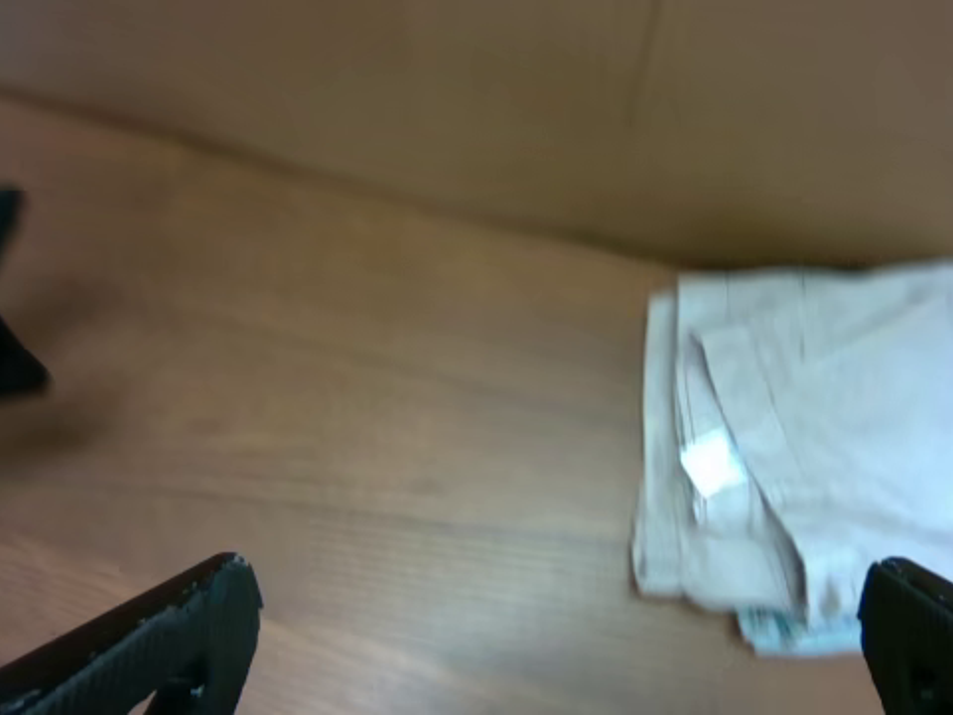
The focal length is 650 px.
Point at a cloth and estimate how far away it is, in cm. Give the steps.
Location: (834, 459)
Edge pixels: (832, 272), (849, 649)
Span in the image = √((849 - 832)² + (649 - 272)²) = 377 px
Physical span ≈ 28.2 cm
Depth = focal length · physical span / span in the image = 650 · 28.2 / 377 = 48.6 cm
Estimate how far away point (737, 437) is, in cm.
46.2
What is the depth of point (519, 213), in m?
0.591
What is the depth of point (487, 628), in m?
0.470
